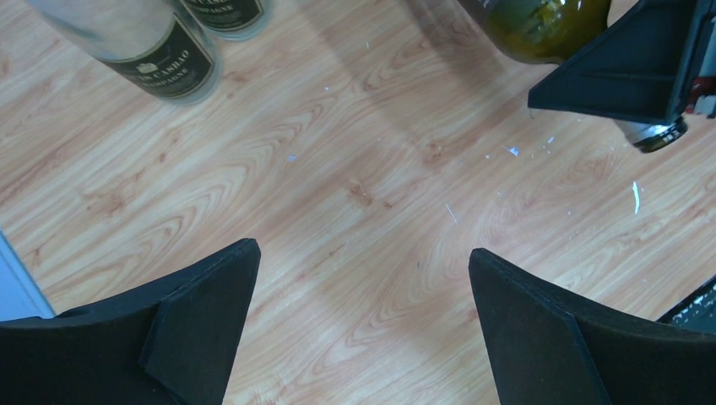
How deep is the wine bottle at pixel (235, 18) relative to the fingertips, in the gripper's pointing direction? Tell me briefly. 27.6 cm in the pointing direction.
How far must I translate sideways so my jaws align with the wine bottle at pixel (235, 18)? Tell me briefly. For the wine bottle at pixel (235, 18): 12.8 cm left.
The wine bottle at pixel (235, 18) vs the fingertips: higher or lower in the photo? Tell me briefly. In the photo, the wine bottle at pixel (235, 18) appears higher than the fingertips.
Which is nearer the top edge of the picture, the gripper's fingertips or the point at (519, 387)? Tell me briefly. The gripper's fingertips are closer to the top edge than the point at (519, 387).
